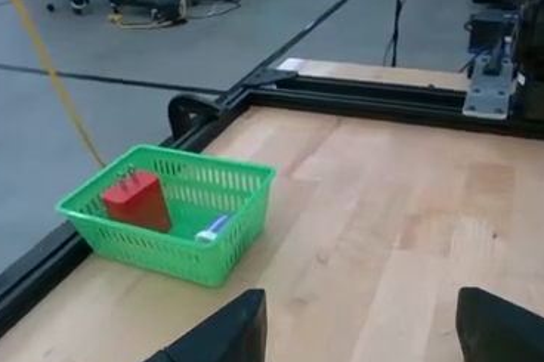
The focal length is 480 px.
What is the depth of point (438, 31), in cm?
337.6
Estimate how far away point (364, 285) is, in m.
0.38
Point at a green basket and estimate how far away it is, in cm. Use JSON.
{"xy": [172, 209], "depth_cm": 47.4}
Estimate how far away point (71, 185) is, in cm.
209.0
